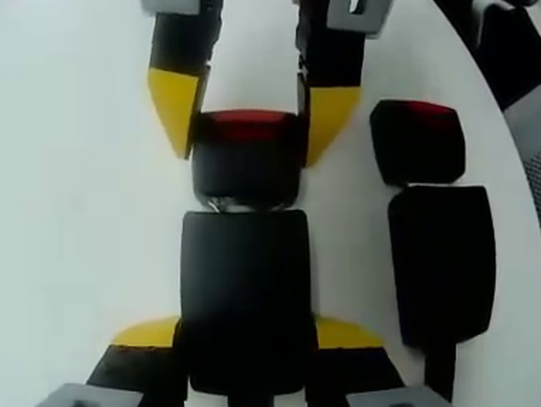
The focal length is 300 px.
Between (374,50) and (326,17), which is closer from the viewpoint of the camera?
(326,17)

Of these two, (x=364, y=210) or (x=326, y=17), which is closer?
(x=326, y=17)

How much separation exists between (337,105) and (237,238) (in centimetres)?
6.9

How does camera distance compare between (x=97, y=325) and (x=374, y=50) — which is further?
(x=374, y=50)

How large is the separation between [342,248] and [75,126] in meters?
0.173

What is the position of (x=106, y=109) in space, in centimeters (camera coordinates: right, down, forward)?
(-10.3, -5.8, 16.3)

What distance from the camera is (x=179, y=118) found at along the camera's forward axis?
12.0 cm

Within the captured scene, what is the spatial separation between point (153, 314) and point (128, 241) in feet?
0.125

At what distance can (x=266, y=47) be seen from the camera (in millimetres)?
190

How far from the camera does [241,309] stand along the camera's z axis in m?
0.098

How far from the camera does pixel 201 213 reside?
0.366 feet

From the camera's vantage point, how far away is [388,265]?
5.63 inches

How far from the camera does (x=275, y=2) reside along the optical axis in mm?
214

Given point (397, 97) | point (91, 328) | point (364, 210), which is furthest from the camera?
point (397, 97)

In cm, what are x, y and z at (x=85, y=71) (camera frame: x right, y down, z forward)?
(-13.5, -9.5, 17.4)

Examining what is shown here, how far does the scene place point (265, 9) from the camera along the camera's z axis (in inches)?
8.21

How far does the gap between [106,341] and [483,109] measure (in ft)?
0.969

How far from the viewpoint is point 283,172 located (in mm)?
133

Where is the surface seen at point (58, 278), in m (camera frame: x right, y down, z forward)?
(-0.108, 0.043, 0.125)

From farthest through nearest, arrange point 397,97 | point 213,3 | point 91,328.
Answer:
point 397,97 → point 91,328 → point 213,3

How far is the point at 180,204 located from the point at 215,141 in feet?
0.127

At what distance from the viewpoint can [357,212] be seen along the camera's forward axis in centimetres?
15.2

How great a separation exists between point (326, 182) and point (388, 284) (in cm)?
6.2
